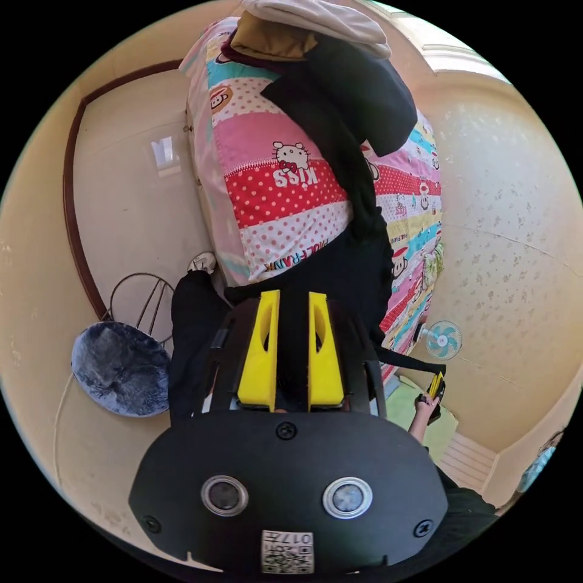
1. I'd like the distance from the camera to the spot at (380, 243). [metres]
0.554 m.
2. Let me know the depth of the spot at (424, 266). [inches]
44.6 in.
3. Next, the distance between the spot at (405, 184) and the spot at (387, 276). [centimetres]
49.0 cm.
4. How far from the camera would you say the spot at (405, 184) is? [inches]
24.5 in.
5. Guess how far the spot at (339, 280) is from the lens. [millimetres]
450 mm.
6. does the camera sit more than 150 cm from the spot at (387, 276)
No.
